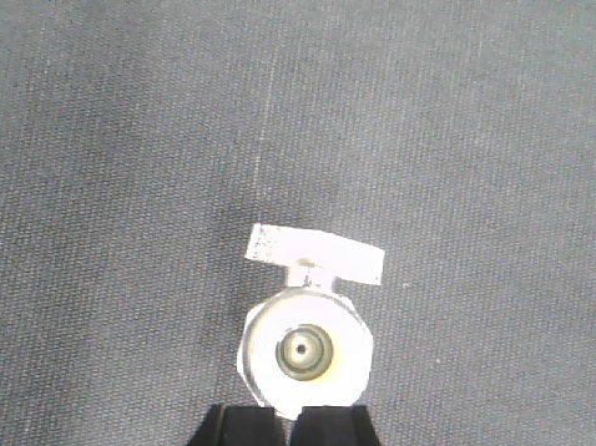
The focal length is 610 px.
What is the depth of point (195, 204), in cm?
27.4
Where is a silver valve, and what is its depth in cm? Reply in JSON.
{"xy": [304, 355], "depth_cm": 19.5}
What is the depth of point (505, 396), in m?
0.272
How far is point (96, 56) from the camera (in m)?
0.272
